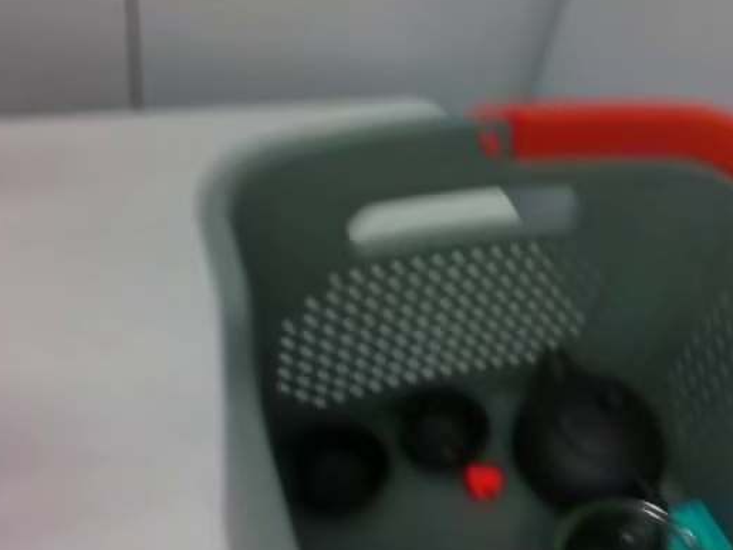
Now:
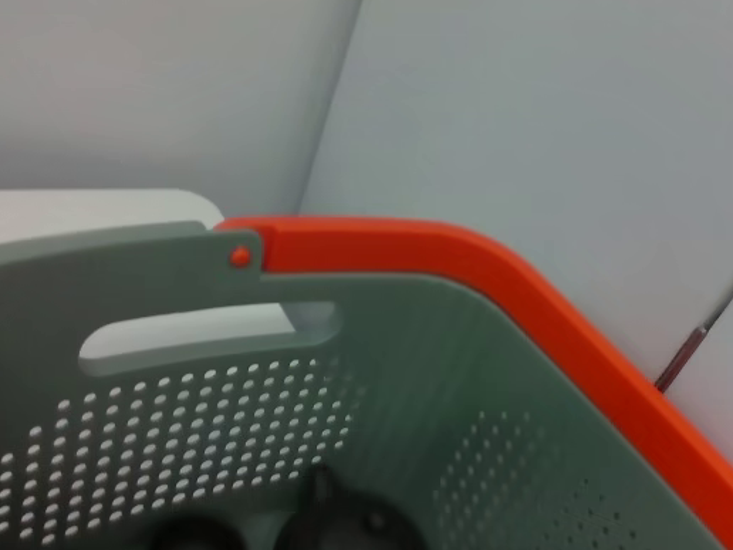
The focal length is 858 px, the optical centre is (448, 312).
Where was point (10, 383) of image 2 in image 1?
[290, 258]
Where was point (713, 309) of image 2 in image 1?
out of view
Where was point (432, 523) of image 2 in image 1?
[667, 408]
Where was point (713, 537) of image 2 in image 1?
out of view
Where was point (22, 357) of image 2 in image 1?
[299, 235]
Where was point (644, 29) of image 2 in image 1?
out of view
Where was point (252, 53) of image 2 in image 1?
out of view
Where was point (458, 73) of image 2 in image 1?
out of view
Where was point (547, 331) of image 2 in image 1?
out of view
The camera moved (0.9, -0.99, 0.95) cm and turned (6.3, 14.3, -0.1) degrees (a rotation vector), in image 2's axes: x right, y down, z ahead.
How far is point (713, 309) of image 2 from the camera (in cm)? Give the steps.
Same point in image 1: out of view, so can't triangulate
Depth ≈ 40.5 cm
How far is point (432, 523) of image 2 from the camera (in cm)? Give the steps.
Same point in image 1: (667, 408)
Lens distortion: small
With the camera's turn undone = (667, 408) rotated by (-6.3, -14.3, 0.1) degrees = (450, 501)
Disparity in y = 501 - 523 = -22 px
Pixels from centre = 501 - 312 = 189 px
Depth = (focal length · move down - pixels from centre · move ahead) / disparity = (858 · (-0.99) - 189 · 0.95) / (-22) = (-849.42 - 179.55) / (-22) = -1028.97 / (-22) = 46.8 cm
